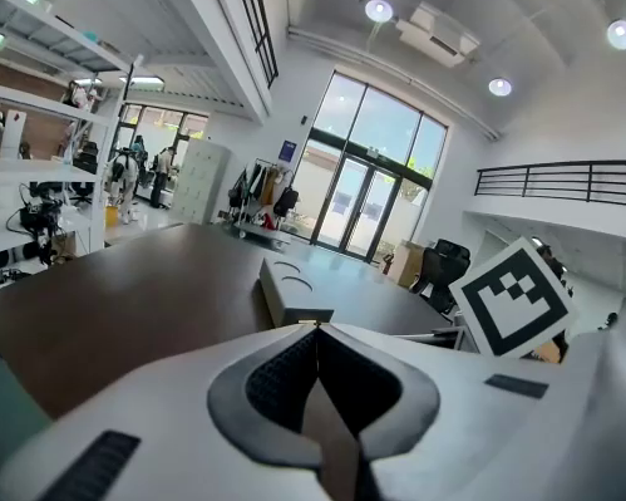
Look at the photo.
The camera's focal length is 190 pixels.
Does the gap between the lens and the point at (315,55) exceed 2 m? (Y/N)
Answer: Y
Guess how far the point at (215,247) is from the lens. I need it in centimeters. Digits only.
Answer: 64.1
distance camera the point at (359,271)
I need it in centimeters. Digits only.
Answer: 413.9
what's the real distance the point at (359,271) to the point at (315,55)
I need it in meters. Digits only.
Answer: 5.456
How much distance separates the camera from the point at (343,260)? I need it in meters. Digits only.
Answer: 4.559
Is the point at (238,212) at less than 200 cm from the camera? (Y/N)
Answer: N
